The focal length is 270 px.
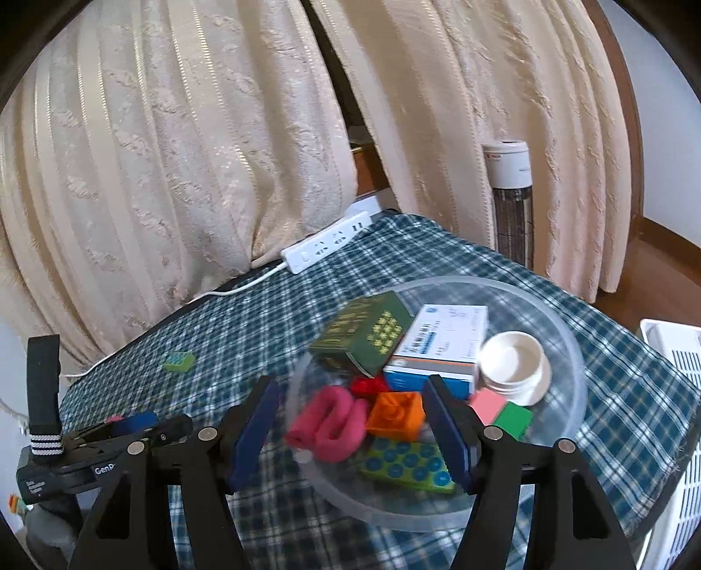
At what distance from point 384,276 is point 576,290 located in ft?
3.65

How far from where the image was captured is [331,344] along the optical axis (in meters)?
0.21

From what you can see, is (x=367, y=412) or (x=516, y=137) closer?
(x=367, y=412)

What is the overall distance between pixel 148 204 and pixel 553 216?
1039mm

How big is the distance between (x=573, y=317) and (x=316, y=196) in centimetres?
39.5

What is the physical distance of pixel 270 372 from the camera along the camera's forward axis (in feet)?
0.92

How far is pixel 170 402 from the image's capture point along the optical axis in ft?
0.96

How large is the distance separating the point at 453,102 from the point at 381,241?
0.992ft

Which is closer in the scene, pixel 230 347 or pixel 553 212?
pixel 230 347

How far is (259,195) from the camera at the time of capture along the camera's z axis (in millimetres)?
475

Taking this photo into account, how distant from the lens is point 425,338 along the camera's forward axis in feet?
0.68

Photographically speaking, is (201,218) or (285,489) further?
(201,218)

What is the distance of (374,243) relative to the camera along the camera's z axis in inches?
18.46

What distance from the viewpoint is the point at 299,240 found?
0.46 meters

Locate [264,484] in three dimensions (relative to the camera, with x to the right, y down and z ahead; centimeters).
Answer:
(-7.0, 14.0, 17.4)

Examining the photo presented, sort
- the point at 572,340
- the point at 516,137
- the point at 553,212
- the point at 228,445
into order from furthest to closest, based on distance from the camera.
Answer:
the point at 553,212 > the point at 516,137 > the point at 572,340 > the point at 228,445

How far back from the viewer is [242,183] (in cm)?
43.5

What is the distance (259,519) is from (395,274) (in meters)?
0.32

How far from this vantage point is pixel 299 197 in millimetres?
415

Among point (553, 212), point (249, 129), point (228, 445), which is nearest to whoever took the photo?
point (228, 445)

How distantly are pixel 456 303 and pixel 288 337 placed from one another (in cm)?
19.8

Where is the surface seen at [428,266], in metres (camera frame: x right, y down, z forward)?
(0.100, -0.055, 0.344)

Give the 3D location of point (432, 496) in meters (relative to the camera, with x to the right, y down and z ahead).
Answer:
(0.050, 0.118, 0.135)
